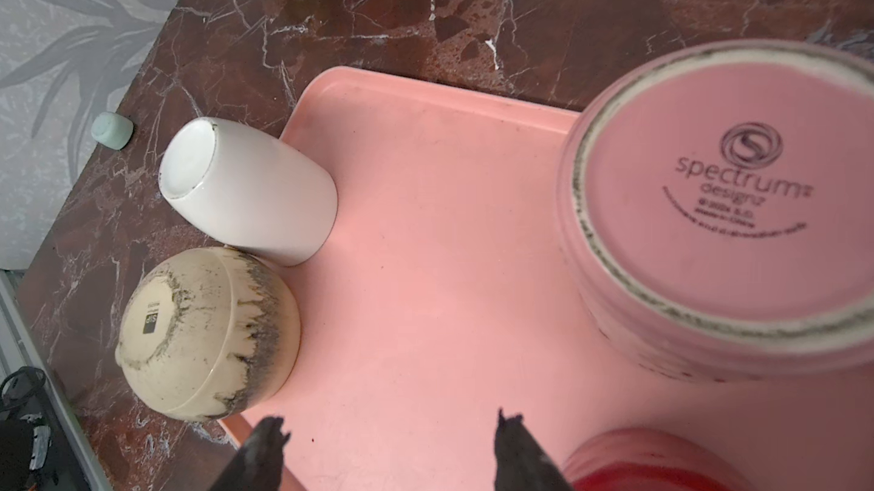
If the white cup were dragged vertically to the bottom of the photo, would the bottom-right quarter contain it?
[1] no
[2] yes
[1]
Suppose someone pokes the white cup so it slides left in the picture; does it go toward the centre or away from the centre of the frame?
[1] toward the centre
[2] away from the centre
[2]
